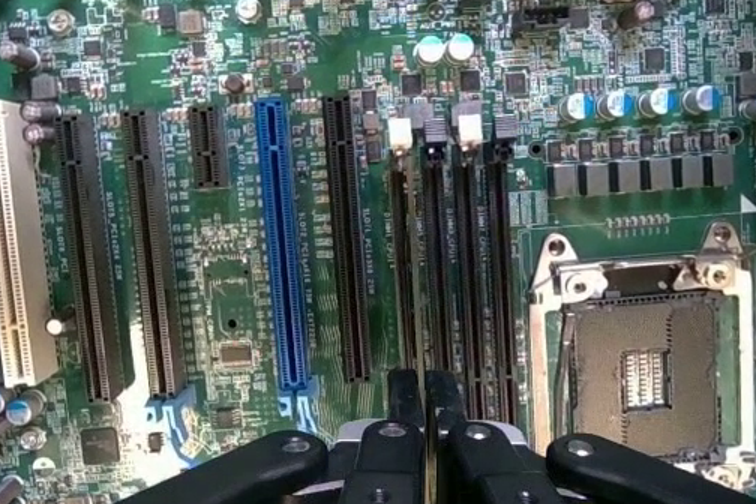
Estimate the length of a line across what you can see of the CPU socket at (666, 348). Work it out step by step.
True size: about 7.8 cm
Endpoints: (529, 355), (754, 344)
Size in the image = sqrt((754 - 529)^2 + (355 - 344)^2) = 225 px
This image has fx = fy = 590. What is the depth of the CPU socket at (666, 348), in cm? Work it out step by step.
Depth = focal length * true size / size in the image = 590 * 7.8 / 225 = 20.5 cm
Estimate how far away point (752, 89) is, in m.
0.191
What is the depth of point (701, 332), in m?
0.197
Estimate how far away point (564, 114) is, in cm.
18.8
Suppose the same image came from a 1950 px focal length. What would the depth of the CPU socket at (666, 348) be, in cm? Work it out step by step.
Depth = focal length * true size / size in the image = 1950 * 7.8 / 225 = 67.6 cm
